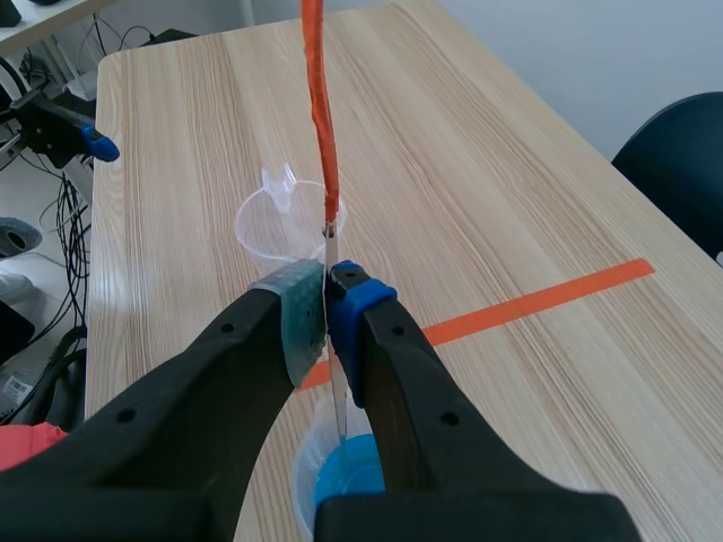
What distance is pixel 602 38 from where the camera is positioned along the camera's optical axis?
0.74 meters

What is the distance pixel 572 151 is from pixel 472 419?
552 millimetres

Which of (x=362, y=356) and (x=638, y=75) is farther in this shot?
(x=638, y=75)

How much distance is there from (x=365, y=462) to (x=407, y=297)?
6.25 inches

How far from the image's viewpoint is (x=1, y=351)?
1.16 m

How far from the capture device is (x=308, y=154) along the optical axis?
55.1 cm

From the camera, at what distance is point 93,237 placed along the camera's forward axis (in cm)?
48.2

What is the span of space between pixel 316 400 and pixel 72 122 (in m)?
0.30

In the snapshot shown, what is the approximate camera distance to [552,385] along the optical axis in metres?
0.36

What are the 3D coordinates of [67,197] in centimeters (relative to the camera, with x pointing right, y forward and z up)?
(-85.1, 123.3, 20.3)

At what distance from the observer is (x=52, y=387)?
60.1cm

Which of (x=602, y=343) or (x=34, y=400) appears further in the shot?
(x=34, y=400)

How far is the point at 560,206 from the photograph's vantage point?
1.591 feet

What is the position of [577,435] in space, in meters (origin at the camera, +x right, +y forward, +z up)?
(0.162, 0.340, -0.130)

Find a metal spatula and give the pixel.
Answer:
(331, 372)

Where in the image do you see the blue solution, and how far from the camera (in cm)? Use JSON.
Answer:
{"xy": [346, 477], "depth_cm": 31.1}

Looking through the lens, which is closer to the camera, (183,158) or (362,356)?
(362,356)

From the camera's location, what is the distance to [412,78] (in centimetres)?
64.6

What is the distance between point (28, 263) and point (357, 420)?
1594mm
